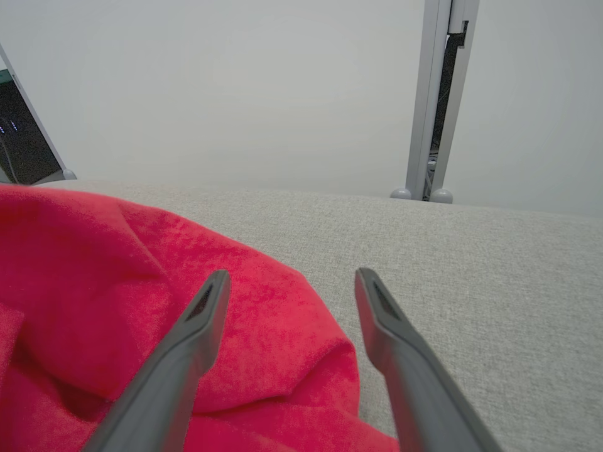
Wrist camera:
<question>What's farther from the viewpoint: the spot at (402,425) or the spot at (340,91)?</question>
<answer>The spot at (340,91)</answer>
<question>What is the depth value of the spot at (566,322)?</question>
<answer>7.0 inches</answer>
<question>between the spot at (345,105) and the spot at (256,356) which is further from camera</question>
<answer>The spot at (345,105)</answer>
